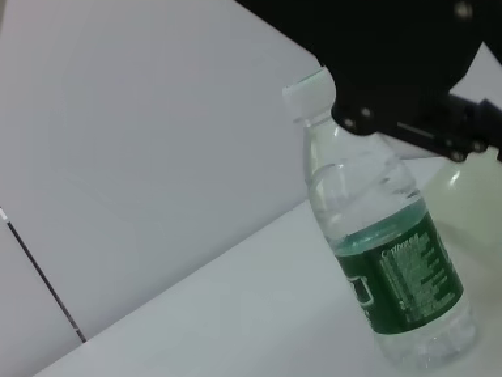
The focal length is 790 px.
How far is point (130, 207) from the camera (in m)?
0.874
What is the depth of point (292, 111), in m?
0.427
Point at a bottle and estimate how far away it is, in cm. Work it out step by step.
Position in the image: (366, 202)
Opposite edges: (306, 79), (445, 362)
Span in the image = √((445 - 306)² + (362 - 79)²) = 315 px
True span ≈ 17.7 cm
Depth = focal length × true span / span in the image = 790 × 17.7 / 315 = 44.4 cm
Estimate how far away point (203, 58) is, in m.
0.890
